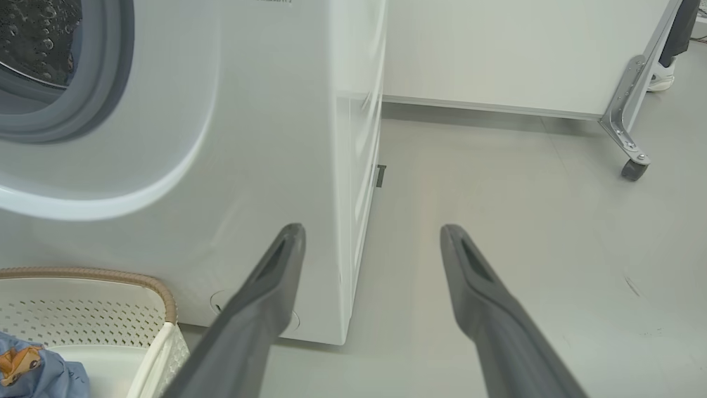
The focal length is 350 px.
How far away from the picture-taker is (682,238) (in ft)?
2.107

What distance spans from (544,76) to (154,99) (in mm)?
865

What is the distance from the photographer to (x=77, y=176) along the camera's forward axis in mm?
331

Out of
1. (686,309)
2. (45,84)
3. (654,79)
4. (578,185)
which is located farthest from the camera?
(654,79)

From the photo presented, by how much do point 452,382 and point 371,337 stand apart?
128mm

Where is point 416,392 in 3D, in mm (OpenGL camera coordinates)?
(82, -255, -431)

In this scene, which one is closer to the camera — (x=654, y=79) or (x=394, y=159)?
(x=394, y=159)

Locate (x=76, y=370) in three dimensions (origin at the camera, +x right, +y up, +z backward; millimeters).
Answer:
(-332, -205, -388)

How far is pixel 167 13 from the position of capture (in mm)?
233

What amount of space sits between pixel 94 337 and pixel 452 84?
2.902ft

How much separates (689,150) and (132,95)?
49.21 inches

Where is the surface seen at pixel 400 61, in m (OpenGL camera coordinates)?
(0.116, 0.338, -0.876)

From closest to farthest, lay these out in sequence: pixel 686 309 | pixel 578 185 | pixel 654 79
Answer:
pixel 686 309, pixel 578 185, pixel 654 79

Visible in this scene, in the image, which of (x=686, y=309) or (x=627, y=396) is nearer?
(x=627, y=396)

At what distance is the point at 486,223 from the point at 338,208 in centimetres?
47.7

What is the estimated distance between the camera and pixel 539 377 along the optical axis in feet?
0.209

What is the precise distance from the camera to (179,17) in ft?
0.762

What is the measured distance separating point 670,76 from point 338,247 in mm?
1605

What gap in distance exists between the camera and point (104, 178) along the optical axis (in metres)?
0.328

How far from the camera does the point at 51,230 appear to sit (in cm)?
36.2

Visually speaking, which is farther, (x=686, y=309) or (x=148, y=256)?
(x=686, y=309)

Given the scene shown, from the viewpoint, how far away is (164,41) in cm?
24.4

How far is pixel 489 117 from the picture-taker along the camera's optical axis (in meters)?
1.038
